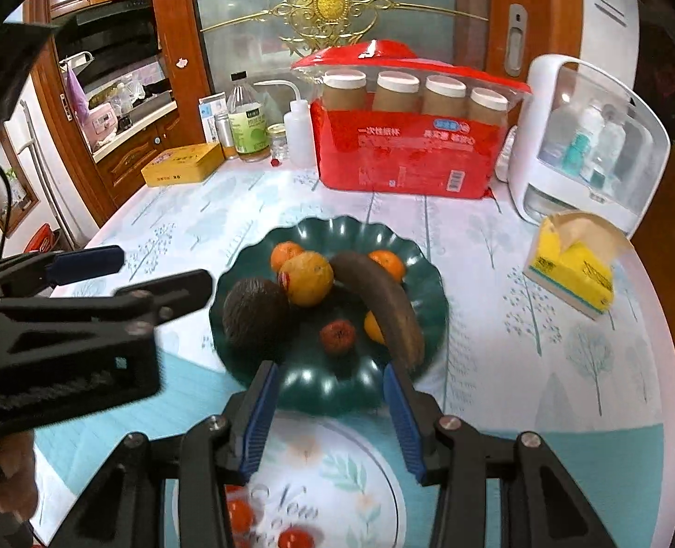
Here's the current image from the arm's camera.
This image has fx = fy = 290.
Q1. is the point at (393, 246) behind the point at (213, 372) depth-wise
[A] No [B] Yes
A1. B

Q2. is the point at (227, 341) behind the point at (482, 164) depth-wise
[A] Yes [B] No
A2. B

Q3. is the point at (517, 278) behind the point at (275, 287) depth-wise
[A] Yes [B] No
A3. A

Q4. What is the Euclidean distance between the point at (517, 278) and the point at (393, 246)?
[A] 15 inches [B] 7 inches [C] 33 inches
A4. B

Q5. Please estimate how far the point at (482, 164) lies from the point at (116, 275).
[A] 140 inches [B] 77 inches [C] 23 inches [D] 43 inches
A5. C

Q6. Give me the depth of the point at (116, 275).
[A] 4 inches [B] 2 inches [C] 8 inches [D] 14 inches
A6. D

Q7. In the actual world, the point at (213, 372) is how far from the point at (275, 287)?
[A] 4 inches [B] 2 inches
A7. A

